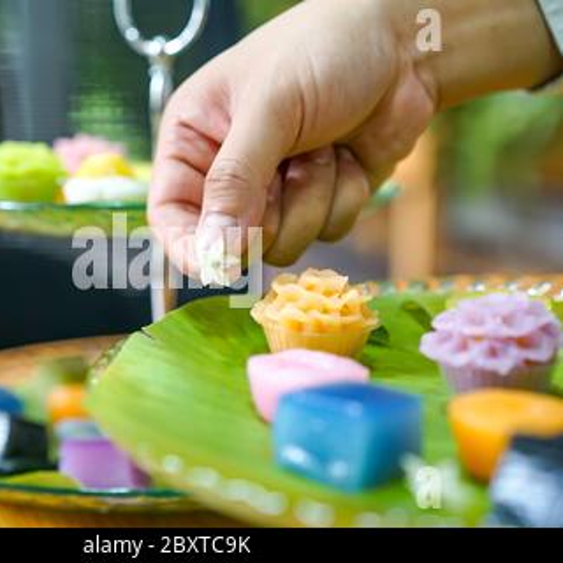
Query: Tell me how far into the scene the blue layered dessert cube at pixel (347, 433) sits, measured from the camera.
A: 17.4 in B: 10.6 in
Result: A
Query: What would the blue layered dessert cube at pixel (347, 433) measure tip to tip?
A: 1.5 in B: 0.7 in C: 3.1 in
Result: A
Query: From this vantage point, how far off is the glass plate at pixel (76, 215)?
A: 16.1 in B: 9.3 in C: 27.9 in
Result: C
